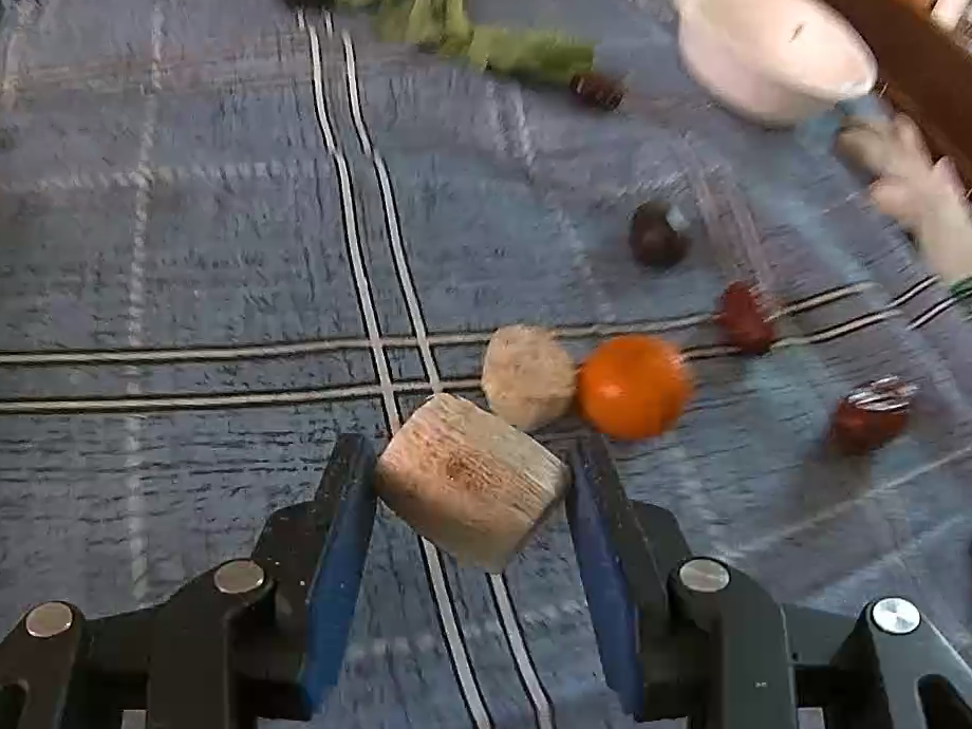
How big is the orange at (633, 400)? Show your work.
Physical size ≈ 3.1 cm
Opposite edges: (633, 334), (633, 441)
Apparent size = 441 - 334 = 107 px
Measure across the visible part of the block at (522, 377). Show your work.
Physical size ≈ 2.7 cm
Opposite edges: (480, 372), (574, 385)
Apparent size = sqrt((574 - 480)^2 + (385 - 372)^2) = 95 px
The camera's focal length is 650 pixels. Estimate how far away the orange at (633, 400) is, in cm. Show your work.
Distance from the camera = focal length * physical size / apparent size = 650 * 3.1 / 107 = 18.8 cm
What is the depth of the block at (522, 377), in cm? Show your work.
Distance from the camera = focal length * physical size / apparent size = 650 * 2.7 / 95 = 18.5 cm
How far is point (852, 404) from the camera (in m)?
0.200
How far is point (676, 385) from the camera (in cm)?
18.0
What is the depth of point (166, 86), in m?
0.243
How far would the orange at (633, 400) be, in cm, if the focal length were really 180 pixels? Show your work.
Distance from the camera = focal length * physical size / apparent size = 180 * 3.1 / 107 = 5.2 cm
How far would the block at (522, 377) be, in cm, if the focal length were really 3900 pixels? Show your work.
Distance from the camera = focal length * physical size / apparent size = 3900 * 2.7 / 95 = 110.8 cm
